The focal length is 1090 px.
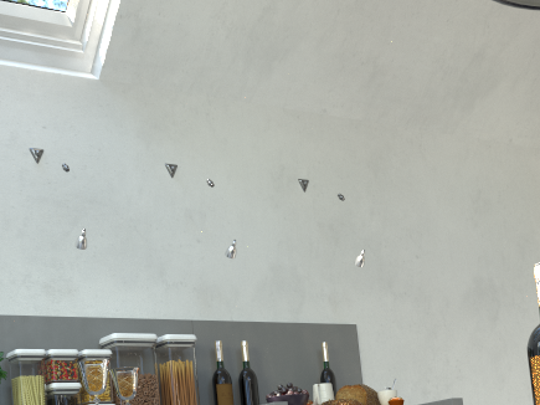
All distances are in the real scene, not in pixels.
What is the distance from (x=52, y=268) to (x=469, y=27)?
210 centimetres

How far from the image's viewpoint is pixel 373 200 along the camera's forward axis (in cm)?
465

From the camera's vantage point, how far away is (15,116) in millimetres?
3845

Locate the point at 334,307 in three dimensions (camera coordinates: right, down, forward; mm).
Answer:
(260, 421, 4378)

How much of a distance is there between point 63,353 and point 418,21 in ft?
6.81

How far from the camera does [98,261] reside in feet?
12.6

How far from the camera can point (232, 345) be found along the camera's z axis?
4044 mm

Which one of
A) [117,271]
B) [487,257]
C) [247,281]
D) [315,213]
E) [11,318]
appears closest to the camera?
[11,318]

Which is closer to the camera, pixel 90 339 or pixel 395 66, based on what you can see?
pixel 90 339

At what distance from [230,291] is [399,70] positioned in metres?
1.25

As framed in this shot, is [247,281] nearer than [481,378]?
Yes

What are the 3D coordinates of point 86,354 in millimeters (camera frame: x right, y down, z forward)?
(-611, 499, 3562)

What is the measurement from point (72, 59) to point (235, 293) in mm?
1030

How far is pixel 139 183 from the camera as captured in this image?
13.3 feet

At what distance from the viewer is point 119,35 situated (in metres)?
4.03

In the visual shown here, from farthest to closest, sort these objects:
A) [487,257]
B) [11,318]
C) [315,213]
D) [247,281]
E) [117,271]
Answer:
[487,257], [315,213], [247,281], [117,271], [11,318]

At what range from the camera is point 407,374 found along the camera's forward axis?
14.7 ft

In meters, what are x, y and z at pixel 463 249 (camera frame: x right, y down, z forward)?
(0.86, 0.21, 4.87)

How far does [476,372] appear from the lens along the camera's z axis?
4.71 meters

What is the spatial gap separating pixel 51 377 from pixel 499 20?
2515 mm

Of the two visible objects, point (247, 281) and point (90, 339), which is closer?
point (90, 339)

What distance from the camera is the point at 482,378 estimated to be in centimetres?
472

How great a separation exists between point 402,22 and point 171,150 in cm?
113
